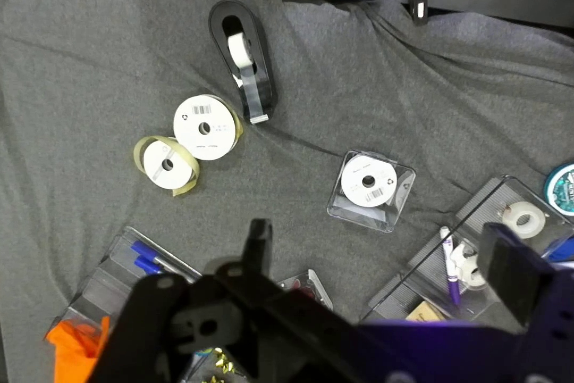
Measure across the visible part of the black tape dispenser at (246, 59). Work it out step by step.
Real span: about 6.2 cm
Edges: (227, 67), (268, 51)
Apparent span = sqrt((268 - 227)^2 + (67 - 51)^2) = 44 px
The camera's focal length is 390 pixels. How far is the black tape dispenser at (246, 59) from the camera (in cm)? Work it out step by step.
Depth = focal length * real span / apparent span = 390 * 6.2 / 44 = 55.0 cm
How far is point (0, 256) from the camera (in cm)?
78.8
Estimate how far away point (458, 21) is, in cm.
50.5
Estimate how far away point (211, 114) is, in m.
0.601
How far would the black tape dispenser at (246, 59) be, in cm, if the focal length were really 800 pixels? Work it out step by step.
Depth = focal length * real span / apparent span = 800 * 6.2 / 44 = 112.7 cm
